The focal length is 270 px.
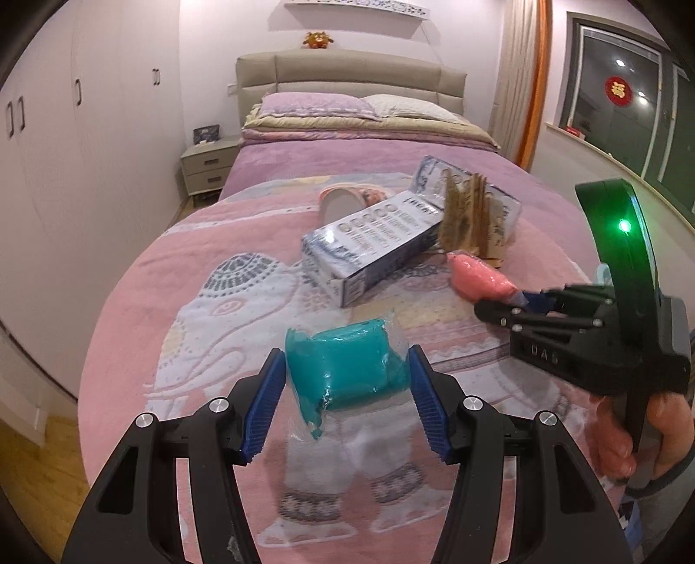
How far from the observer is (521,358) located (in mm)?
126

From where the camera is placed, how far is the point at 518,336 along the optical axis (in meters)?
0.13

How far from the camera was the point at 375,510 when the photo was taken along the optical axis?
0.362 ft

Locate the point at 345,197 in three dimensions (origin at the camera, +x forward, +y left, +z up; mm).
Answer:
(249, 2, 87)

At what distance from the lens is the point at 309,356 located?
11.0 centimetres

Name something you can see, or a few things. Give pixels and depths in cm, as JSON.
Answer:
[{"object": "blanket", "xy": [174, 304], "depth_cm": 20.1}, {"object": "teal packet", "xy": [348, 371], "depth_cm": 10.5}]

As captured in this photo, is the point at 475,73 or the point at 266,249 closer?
the point at 266,249

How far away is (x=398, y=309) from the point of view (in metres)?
0.21

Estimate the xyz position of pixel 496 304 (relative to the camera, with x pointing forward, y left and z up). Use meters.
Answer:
(0.184, -0.115, -0.014)

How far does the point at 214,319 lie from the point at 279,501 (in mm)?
144

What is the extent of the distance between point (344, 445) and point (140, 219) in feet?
5.24

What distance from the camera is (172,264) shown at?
0.762 ft

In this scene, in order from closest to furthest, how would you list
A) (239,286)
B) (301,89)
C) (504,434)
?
(504,434)
(239,286)
(301,89)

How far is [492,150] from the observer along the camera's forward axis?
1.57 meters

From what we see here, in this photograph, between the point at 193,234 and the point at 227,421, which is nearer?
the point at 227,421

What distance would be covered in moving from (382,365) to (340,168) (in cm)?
97.9

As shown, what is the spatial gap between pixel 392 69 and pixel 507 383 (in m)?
2.29

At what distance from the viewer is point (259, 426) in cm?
7.3
